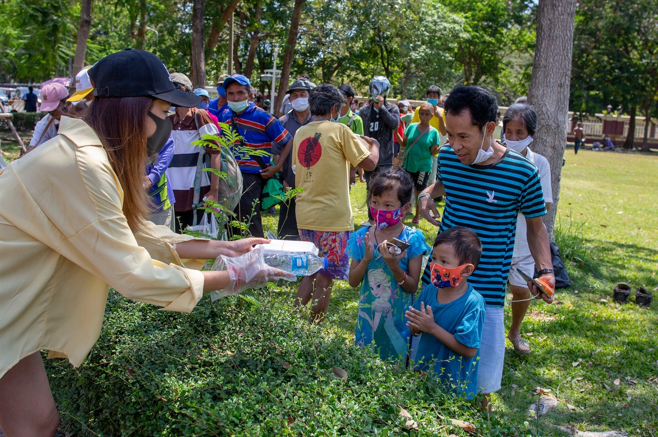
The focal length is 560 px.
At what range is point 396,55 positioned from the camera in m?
37.4

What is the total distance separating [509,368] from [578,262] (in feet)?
12.6

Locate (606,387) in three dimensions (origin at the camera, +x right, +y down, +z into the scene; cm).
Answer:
(224, 136, 452)

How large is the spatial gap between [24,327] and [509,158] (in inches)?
97.5

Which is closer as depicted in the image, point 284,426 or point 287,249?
point 284,426

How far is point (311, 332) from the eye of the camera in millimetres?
2918

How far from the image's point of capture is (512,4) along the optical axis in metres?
45.3

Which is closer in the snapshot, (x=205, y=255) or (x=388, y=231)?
(x=205, y=255)

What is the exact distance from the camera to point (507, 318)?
5906mm

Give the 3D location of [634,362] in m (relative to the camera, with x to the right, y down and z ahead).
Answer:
(2.70, 1.28, 4.97)

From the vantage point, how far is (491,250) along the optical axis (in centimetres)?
319

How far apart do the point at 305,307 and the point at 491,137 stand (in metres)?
1.43

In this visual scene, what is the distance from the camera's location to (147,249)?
275 cm

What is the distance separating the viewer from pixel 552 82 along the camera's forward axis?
690 cm

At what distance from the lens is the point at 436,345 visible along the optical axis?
312cm

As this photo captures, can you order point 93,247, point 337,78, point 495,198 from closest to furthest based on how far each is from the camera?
point 93,247
point 495,198
point 337,78

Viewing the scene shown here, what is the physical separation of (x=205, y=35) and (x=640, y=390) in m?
18.2

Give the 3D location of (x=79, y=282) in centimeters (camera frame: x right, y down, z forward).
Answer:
(-102, 26, 229)

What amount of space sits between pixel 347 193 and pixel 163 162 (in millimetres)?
1644

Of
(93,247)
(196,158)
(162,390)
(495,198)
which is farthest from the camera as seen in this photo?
(196,158)

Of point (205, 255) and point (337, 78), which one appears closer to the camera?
point (205, 255)

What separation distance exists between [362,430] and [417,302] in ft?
4.05

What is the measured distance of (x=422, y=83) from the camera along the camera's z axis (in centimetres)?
4338
